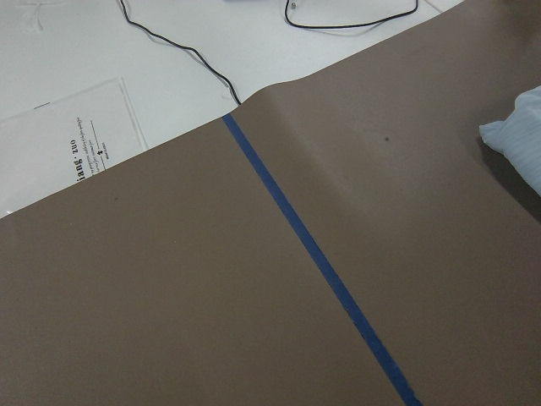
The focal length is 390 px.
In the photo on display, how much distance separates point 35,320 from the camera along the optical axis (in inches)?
12.73

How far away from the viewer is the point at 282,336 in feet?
0.979

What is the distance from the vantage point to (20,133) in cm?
56.9

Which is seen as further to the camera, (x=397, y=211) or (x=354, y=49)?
(x=354, y=49)

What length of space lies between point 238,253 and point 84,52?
0.513m

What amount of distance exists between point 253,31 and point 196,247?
1.422 ft

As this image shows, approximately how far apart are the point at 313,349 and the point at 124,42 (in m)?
0.589

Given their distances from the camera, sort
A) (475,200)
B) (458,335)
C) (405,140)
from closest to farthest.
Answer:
(458,335) < (475,200) < (405,140)

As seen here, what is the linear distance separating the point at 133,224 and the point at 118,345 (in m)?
0.106

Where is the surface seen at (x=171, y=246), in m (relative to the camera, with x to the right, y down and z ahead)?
(-0.087, 0.036, 0.345)

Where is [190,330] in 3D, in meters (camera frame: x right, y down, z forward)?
(-0.063, 0.098, 0.308)

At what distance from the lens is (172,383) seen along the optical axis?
0.290 metres

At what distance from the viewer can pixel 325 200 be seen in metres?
0.352

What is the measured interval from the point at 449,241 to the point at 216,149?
22.9 cm

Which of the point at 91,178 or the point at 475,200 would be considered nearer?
the point at 475,200

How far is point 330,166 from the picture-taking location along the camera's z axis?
0.370 m

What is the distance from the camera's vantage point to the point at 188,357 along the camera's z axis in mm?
298

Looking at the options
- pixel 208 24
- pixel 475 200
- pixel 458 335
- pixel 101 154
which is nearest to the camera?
pixel 458 335

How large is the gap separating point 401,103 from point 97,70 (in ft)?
1.567

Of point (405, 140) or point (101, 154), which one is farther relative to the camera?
point (101, 154)

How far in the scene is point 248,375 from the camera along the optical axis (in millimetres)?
287

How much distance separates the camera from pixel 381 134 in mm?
383

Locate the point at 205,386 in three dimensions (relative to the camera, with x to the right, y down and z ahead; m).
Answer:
(-0.047, 0.132, 0.286)
